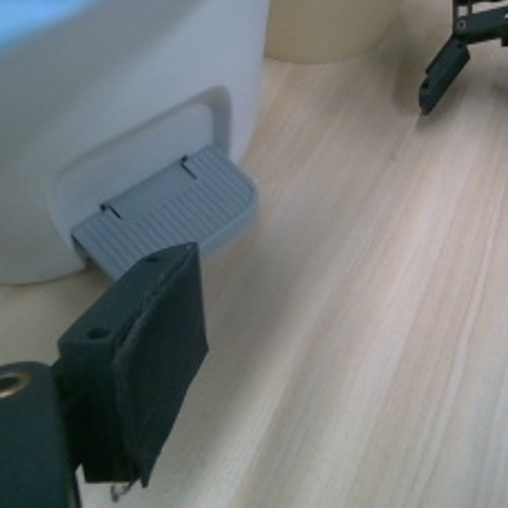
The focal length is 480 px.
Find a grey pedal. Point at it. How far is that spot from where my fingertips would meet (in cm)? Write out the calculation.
Where the fingertips would meet: at (362, 274), depth ≈ 11.4 cm
Grey pedal: at (191, 202), depth ≈ 19.1 cm
Ahead = object depth - fingertip depth = 19.1 - 11.4 = 7.7 cm
Right of the fingertips ≈ -6.1 cm
Down from the fingertips ≈ -2.3 cm
Total distance = √(ahead² + right² + down²) = √(7.7² + (-6.1)² + (-2.3)²) = 10.1 cm
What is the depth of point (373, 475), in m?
0.182
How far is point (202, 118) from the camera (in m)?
0.191
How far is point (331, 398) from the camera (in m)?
0.193
